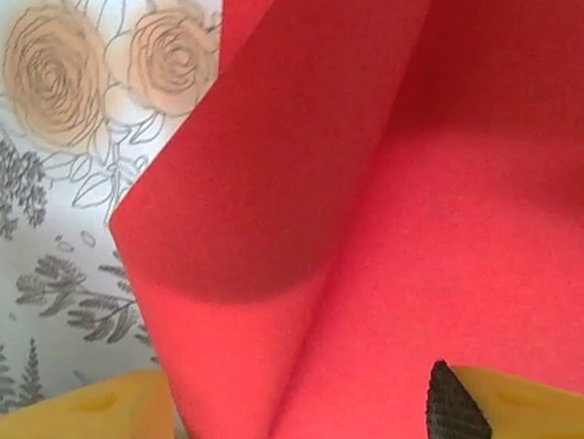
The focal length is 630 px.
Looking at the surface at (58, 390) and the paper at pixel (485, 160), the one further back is the surface at (58, 390).
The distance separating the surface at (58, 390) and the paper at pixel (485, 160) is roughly 156 mm.
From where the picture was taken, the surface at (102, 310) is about 187 mm away.
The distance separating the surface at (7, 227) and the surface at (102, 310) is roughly 43 mm.
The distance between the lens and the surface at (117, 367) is 191 mm.
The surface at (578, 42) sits 109 mm from the camera.
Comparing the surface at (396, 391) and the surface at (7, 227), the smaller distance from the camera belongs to the surface at (396, 391).
